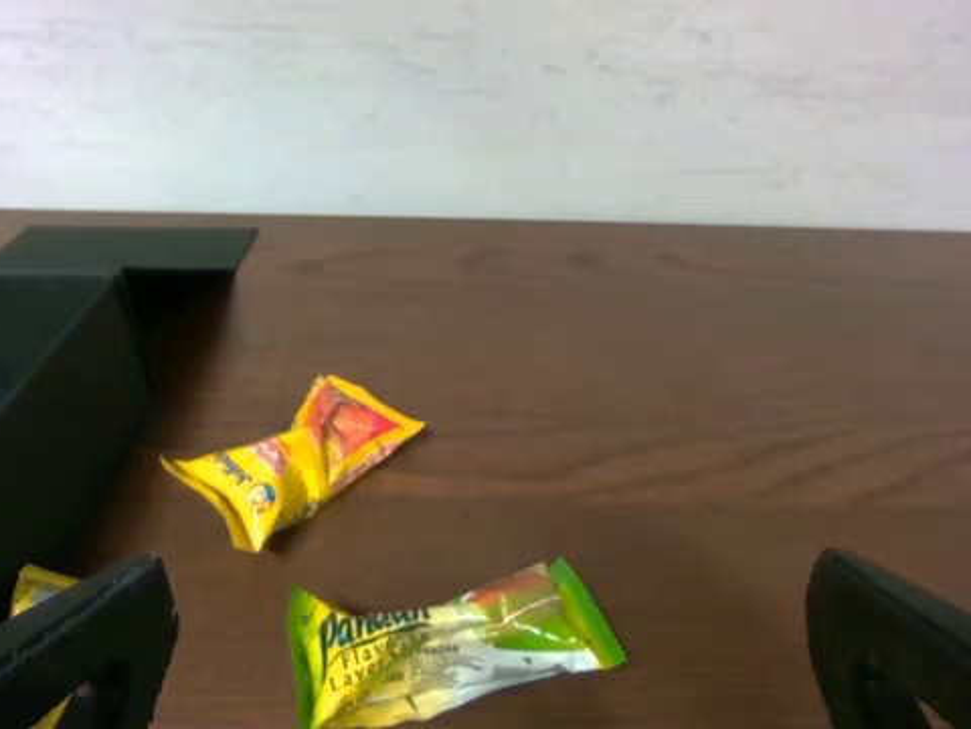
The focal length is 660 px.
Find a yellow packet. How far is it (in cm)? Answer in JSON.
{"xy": [268, 482], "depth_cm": 28.8}
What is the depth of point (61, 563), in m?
0.281
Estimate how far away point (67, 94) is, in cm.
56.3
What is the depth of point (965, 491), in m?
0.338
